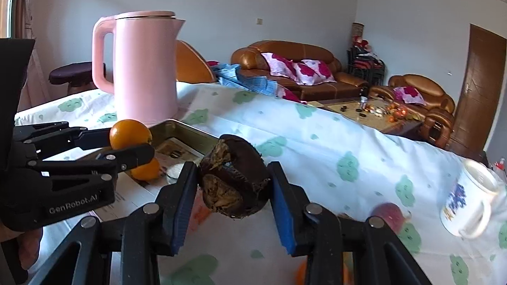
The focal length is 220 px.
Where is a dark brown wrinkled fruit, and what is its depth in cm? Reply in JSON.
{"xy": [234, 181], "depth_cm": 9.9}
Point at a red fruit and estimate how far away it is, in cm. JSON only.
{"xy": [388, 211], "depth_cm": 17.5}
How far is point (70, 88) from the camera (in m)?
1.59
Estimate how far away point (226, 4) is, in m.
2.54
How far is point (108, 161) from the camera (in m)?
0.13
